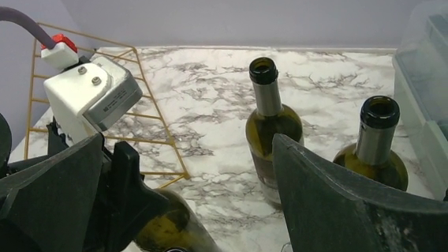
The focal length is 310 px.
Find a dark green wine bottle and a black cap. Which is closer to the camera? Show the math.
Dark green wine bottle: at (177, 228), depth: about 33.8 cm
Black cap: at (380, 112), depth: about 25.3 cm
Compare the depths: 25.3 < 33.8
Closer: black cap
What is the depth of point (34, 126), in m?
0.870
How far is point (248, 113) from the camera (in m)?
0.672
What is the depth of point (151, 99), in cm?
79.4
